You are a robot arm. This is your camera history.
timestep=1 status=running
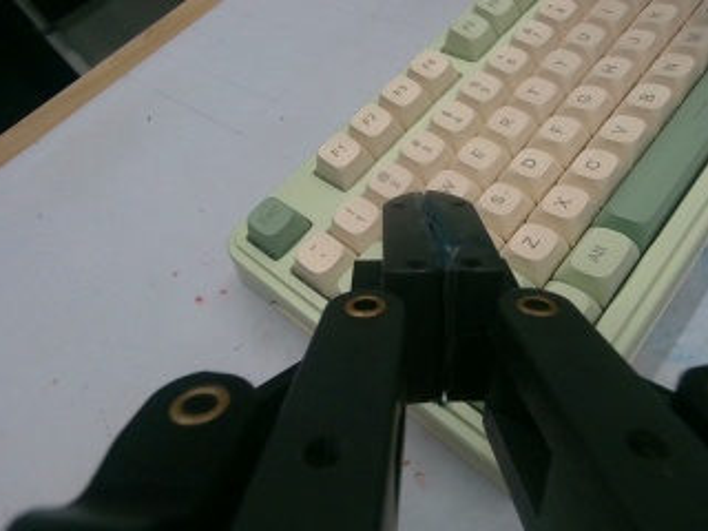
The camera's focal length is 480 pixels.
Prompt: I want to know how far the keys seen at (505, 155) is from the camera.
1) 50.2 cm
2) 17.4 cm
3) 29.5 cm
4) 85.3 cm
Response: 2

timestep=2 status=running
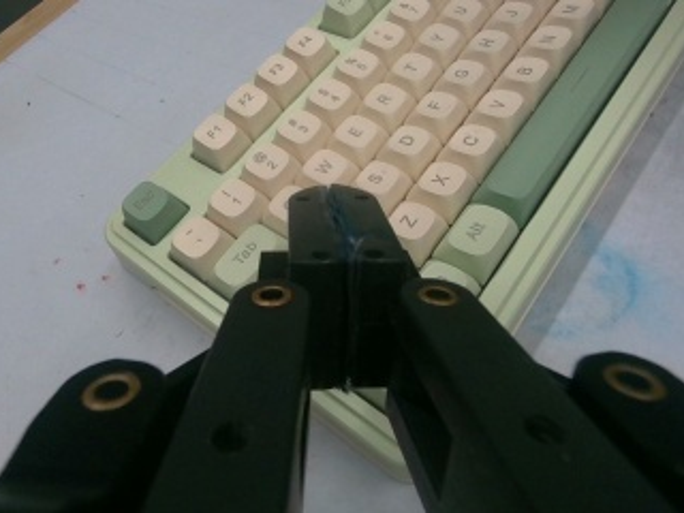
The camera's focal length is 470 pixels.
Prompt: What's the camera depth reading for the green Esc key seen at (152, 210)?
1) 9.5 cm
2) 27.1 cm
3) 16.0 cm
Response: 3

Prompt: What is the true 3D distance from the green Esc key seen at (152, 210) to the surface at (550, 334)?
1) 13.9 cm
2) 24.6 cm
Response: 1

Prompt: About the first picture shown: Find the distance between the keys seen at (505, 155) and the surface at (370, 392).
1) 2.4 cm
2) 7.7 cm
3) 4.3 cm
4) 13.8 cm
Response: 4

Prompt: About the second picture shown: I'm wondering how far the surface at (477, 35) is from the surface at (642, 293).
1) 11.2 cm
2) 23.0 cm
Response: 1

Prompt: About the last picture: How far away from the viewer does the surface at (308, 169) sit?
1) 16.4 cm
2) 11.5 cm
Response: 1

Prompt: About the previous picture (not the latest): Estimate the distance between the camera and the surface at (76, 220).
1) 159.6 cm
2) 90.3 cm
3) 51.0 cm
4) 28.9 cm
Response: 4

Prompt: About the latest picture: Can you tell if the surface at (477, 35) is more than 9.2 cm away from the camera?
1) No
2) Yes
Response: 2

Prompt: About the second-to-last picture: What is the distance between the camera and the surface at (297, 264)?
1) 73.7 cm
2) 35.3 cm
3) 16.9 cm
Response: 3

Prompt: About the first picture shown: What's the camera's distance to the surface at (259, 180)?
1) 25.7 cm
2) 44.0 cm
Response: 1

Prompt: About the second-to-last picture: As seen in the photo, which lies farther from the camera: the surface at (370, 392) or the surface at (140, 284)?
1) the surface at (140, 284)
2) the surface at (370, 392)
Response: 1

